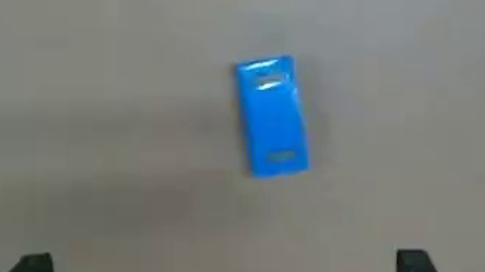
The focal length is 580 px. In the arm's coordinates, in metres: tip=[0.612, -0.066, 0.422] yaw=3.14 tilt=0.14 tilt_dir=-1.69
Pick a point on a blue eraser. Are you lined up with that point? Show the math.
Blue eraser: pixel (268, 87)
Where the gripper would land: (248, 118)
Gap right in the image ~ 0.019 m
Gap up in the image ~ 0.029 m
Image right, in the arm's axes = (cos(yaw), sin(yaw)) = (cos(3.14), sin(3.14)) = (-1.000, 0.002)
Image up, in the arm's axes = (-sin(yaw), cos(yaw)) = (-0.002, -1.000)
Move = gap right * image right + gap up * image up = 0.019 * (-1.000, 0.002) + 0.029 * (-0.002, -1.000) = (-0.019, -0.029) m
Goal = tip + move = (0.612, -0.066) + (-0.019, -0.029) = (0.593, -0.095) m
Distance to move = sqrt((-0.019)**2 + (-0.029)**2) = 0.035 m
Lined up (within 0.02 m)? 0.035 >= 0.02, so no
